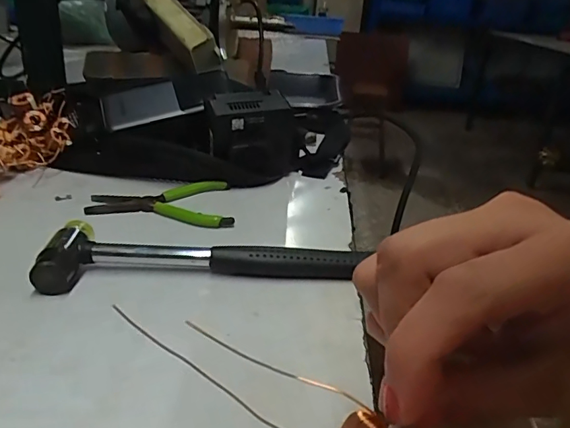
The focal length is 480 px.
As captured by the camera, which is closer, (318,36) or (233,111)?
(233,111)

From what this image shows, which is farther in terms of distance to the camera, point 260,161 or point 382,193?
point 382,193

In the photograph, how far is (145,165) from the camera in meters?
0.449

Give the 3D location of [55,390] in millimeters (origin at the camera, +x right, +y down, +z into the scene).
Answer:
(-108, 82, 226)

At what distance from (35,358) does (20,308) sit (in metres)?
0.051

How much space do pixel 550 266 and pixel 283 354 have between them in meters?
0.159

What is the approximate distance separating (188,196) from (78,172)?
122mm

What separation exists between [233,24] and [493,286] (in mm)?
670

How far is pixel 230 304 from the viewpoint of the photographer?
0.292m

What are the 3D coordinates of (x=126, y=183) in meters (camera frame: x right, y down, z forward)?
(-0.149, -0.028, 0.453)

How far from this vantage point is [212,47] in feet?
1.871

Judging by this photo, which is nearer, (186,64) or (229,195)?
(229,195)

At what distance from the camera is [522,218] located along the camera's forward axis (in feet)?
0.501

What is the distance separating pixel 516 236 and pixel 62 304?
0.248 metres

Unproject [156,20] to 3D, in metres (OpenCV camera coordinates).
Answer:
(-0.167, -0.250, 0.621)

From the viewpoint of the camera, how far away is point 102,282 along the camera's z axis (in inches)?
12.01

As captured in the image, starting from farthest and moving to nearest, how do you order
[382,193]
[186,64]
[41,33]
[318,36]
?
[382,193] > [318,36] > [41,33] > [186,64]

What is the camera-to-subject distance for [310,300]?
30.2cm

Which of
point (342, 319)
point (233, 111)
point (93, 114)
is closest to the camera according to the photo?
point (342, 319)

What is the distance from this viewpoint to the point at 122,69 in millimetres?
643

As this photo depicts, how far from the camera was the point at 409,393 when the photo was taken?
13.2cm

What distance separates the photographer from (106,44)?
131.6cm

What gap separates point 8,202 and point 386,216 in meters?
1.784
